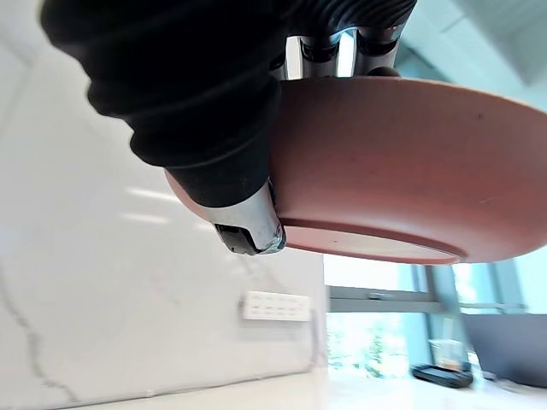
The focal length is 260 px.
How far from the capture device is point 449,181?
0.080 metres

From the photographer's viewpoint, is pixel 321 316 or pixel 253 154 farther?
pixel 321 316

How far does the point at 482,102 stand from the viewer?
0.070m

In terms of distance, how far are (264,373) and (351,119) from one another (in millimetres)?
730

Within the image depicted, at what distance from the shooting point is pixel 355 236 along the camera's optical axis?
0.546ft

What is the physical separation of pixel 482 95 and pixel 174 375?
2.120 feet

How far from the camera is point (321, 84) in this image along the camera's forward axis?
0.243 ft

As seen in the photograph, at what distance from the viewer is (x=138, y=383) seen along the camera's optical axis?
1.634 feet

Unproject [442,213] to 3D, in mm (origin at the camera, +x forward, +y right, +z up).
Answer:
(90, 61, 0)

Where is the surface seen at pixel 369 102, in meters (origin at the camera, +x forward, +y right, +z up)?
(0.073, 0.029, 0.032)

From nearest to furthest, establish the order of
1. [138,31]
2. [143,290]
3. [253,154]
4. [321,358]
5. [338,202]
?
[138,31] < [253,154] < [338,202] < [143,290] < [321,358]

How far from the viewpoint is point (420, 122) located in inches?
2.84

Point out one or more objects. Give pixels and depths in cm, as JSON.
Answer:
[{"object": "pink dish", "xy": [402, 154], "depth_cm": 7.7}]

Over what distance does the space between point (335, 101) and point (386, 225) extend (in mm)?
50

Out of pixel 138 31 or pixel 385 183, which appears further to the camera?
pixel 385 183

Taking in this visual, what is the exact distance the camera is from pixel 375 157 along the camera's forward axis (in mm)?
79

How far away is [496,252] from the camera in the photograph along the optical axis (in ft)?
0.375

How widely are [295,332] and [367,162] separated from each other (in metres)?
0.745
